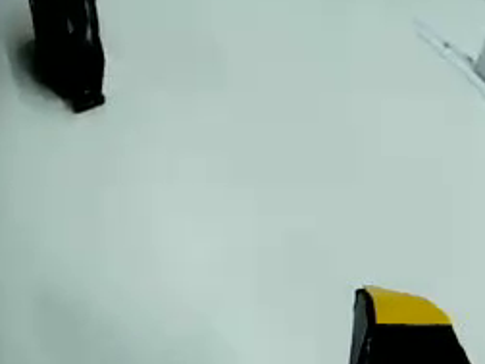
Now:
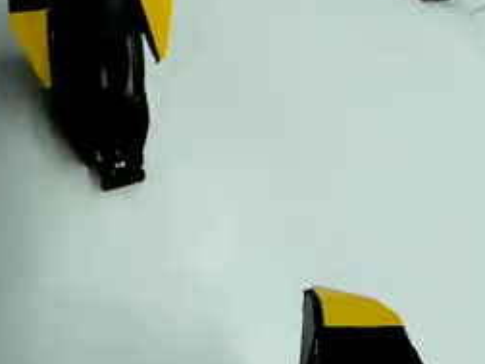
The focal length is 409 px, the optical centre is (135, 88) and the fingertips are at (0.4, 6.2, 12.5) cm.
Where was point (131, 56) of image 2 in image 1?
[89, 14]
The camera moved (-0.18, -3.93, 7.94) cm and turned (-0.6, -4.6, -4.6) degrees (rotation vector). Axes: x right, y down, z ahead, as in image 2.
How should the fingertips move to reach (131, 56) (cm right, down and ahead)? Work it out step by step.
In image 1: (89, 14)
Lens distortion: small
Without the rotation = (89, 14) rotated by (0.6, 4.6, 4.6) degrees = (128, 8)
Shift in y = 8 - 56 = -48 px
Pixels from centre = 8 - 88 = -80 px
Depth = (focal length × move down - pixels from centre × move ahead) / shift = (409 × (-3.93) - (-80) × 7.94) / (-48) = (-1607.37 - (-635.2)) / (-48) = -972.17 / (-48) = 20.3 cm
Right of the camera = (x - centre x) × depth / focal length = (131 - 135) × 20.3 / 409 = -0.2 cm
Down from the camera = (y - centre y) × depth / focal length = (56 - 88) × 20.3 / 409 = -1.6 cm
From the fingertips = (right, down, depth) - fingertips = (-0.2, -1.6, 20.3) - (0.4, 6.2, 12.5) = (-0.6, -7.8, 7.8) cm
Between the fingers? no
